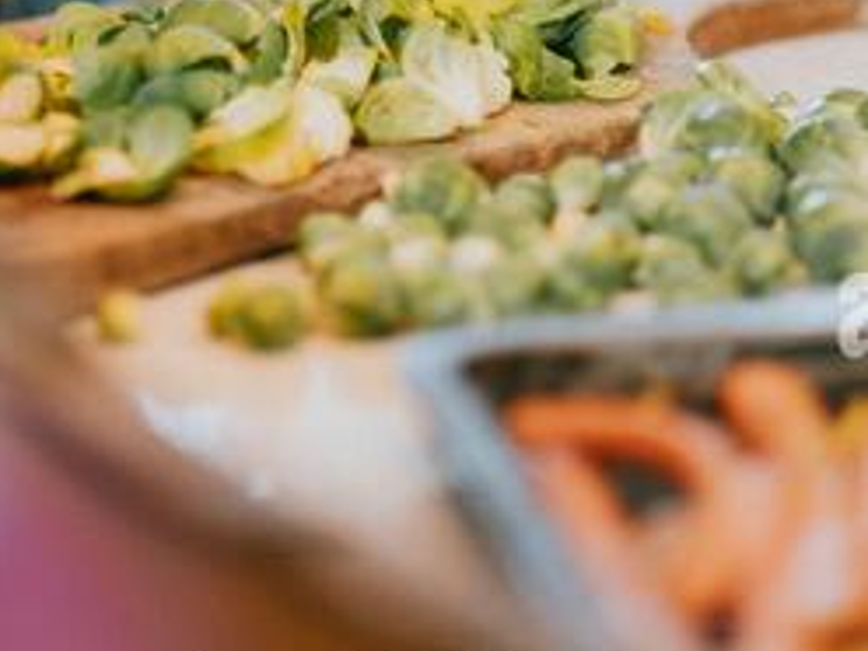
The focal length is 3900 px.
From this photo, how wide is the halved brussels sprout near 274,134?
About 0.04 m across.
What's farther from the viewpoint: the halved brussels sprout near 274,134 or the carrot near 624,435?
The halved brussels sprout is farther.
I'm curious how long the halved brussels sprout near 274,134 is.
0.06 m.
